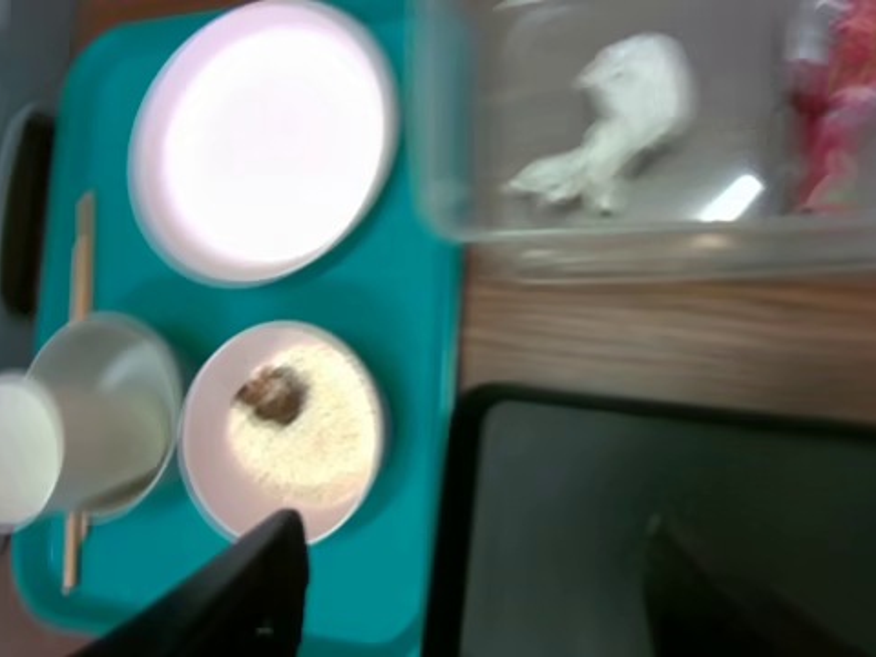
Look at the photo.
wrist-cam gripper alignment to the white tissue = Right 8.0 cm, then up 6.0 cm.
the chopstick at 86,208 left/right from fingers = Left 28.2 cm.
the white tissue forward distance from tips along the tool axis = 25.5 cm.
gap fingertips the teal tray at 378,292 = 27.9 cm.
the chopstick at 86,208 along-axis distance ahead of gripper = 34.7 cm.
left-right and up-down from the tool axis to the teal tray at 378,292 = Left 5.9 cm, then down 6.1 cm.
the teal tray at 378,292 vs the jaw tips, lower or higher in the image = Higher.
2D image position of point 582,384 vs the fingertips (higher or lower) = Higher.
